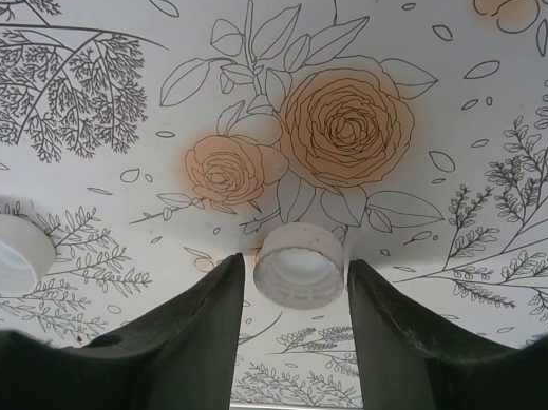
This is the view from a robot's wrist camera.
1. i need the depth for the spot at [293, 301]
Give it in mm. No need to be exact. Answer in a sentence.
The camera is separated from the spot at [293, 301] by 150 mm.
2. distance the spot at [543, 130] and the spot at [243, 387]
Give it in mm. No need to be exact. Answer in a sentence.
The vector from the spot at [543, 130] to the spot at [243, 387] has a length of 174 mm.
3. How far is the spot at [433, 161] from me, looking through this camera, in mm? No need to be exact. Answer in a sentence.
From the viewpoint of this photo, the spot at [433, 161] is 122 mm away.
